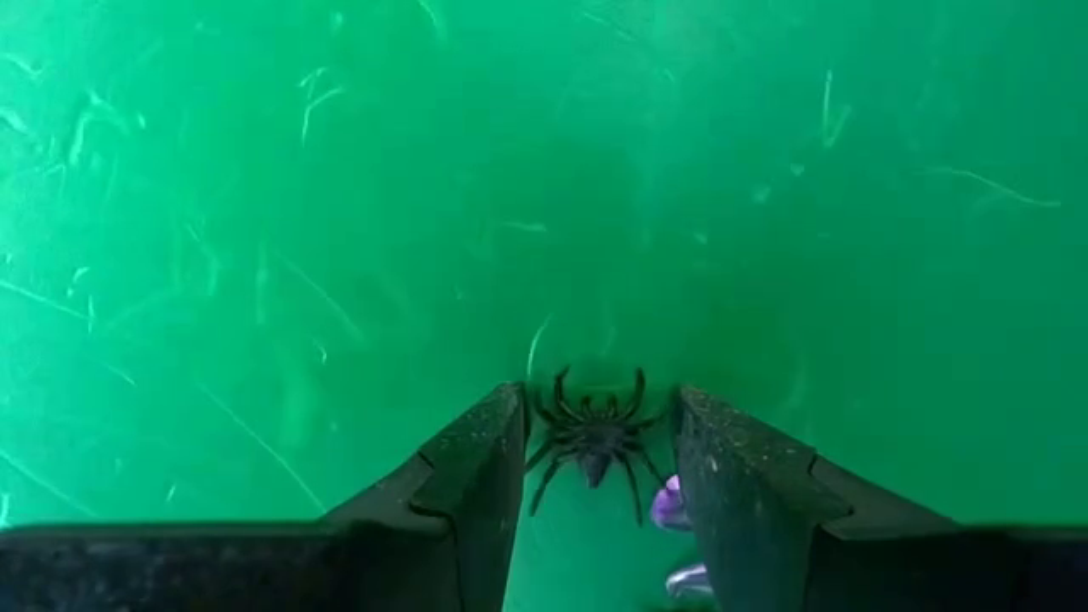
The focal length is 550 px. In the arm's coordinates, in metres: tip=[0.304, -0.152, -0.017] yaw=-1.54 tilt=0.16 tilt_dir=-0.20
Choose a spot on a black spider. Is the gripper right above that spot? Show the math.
Black spider: at (592, 437)
Spot straight below the gripper: (599, 406)
Error right in the image ≈ -0.002 m
Error up in the image ≈ -0.004 m
Image right, in the arm's axes = (cos(yaw), sin(yaw)) = (cos(-1.54), sin(-1.54)) = (0.031, -1.000)
Image up, in the arm's axes = (-sin(yaw), cos(yaw)) = (1.000, 0.031)
Move = error right * image right + error up * image up = -0.002 * (0.031, -1.000) + (-0.004) * (1.000, 0.031) = (-0.004, 0.002) m
Goal = tip + move = (0.304, -0.152) + (-0.004, 0.002) = (0.300, -0.150) m
Distance to move = sqrt((-0.004)^2 + 0.002^2) = 0.004 m
Lined up (within 0.02 m)? 0.004 < 0.02, so yes
